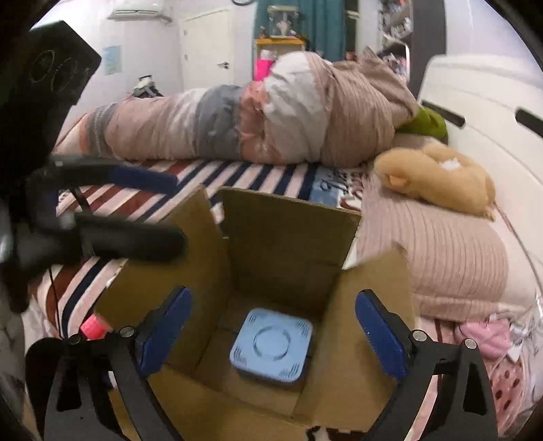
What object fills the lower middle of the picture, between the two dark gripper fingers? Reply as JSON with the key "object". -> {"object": "open cardboard box"}
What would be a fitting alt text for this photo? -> A robot gripper reaches toward an open box in front of a bed with striped bedding.
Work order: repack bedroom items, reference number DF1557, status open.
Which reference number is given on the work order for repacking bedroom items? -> The reference number is DF1557.
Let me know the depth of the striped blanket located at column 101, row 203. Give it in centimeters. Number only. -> 48.0
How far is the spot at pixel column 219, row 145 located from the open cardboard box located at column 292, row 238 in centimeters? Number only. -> 50.8
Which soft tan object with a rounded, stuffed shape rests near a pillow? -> A plush toy
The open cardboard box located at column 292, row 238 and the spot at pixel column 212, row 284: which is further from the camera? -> spot at pixel column 212, row 284
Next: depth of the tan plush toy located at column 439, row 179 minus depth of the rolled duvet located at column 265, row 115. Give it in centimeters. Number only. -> -20.7
